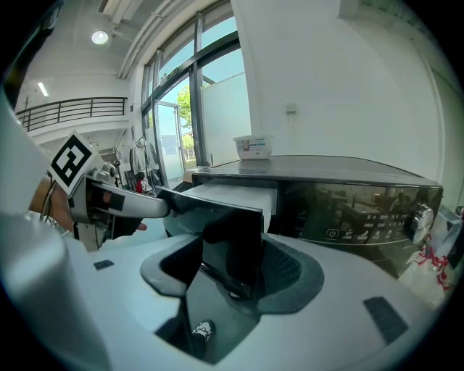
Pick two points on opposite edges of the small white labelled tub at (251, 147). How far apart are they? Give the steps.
True span ≈ 14.2 cm
Edge pixels: (236, 147), (272, 147)
Span in pixels = 272 − 236 = 36 px
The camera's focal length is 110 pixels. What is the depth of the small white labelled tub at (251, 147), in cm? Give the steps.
Depth = focal length × true span / span in pixels = 110 × 14.2 / 36 = 43.4 cm
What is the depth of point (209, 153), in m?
1.670
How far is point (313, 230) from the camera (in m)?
0.126
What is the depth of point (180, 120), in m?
2.667
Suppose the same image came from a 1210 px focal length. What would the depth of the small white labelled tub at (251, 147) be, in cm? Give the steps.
Depth = focal length × true span / span in pixels = 1210 × 14.2 / 36 = 477.3 cm
